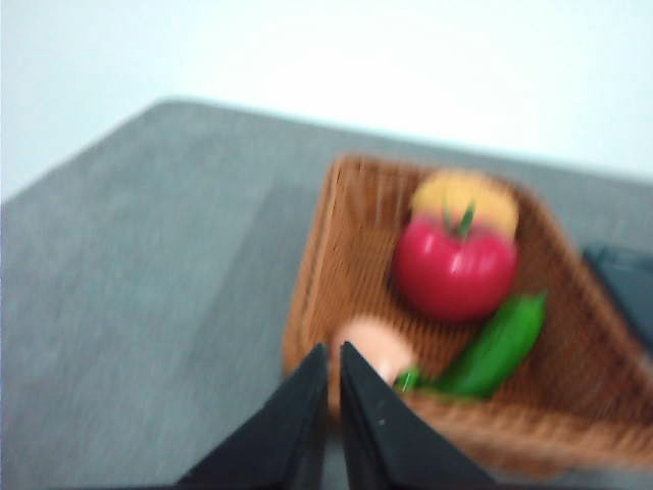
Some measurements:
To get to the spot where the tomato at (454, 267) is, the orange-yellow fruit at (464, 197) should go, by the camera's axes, 2.9 cm to the left, 5.7 cm down and 7.8 cm back.
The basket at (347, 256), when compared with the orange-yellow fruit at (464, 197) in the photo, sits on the left.
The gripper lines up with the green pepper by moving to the right.
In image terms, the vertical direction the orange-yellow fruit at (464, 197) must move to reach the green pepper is down.
